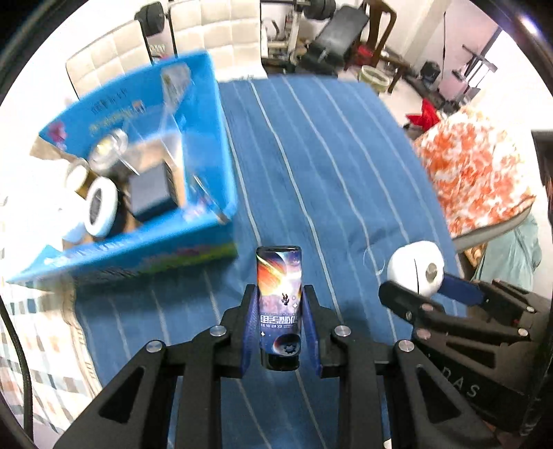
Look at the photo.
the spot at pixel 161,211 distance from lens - 24.4 cm
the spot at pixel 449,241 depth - 31.0 cm
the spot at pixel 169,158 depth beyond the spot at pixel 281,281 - 17.3 cm
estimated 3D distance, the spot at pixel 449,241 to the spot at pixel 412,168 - 16.3 cm
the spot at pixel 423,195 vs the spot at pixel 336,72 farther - The spot at pixel 336,72
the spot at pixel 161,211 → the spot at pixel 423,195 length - 43.5 cm
